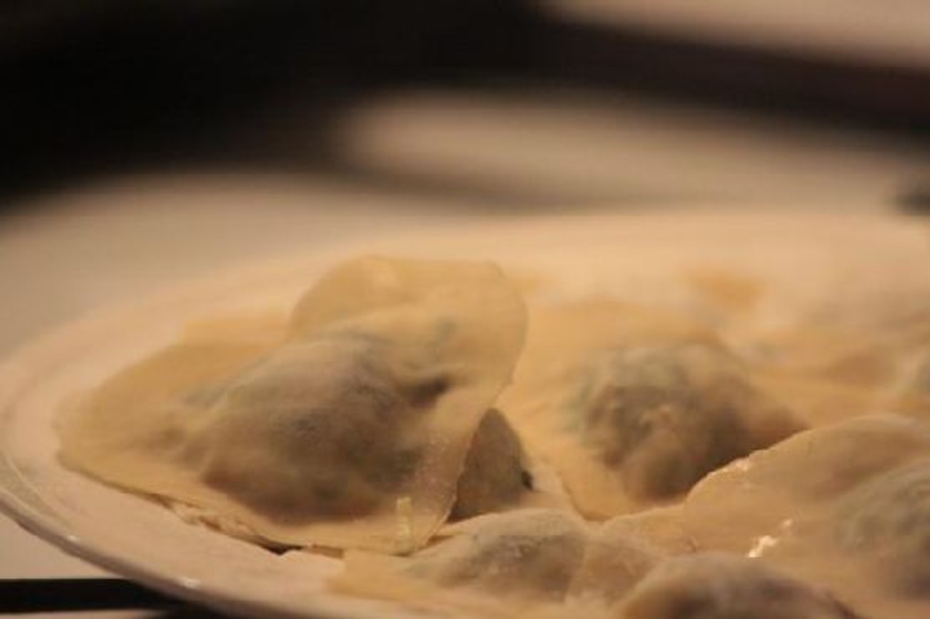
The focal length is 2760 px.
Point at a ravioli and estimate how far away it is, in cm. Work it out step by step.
Pixel: (323, 409)
Endpoints: (66, 462), (514, 362)
Span in the image = sqrt((514 - 66)^2 + (462 - 362)^2) = 459 px
Actual span ≈ 7.5 cm
Distance from the camera = focal length * actual span / span in the image = 2760 * 7.5 / 459 = 45.1 cm
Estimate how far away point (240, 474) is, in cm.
43.8
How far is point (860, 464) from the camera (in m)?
0.427
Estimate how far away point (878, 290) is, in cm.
54.1
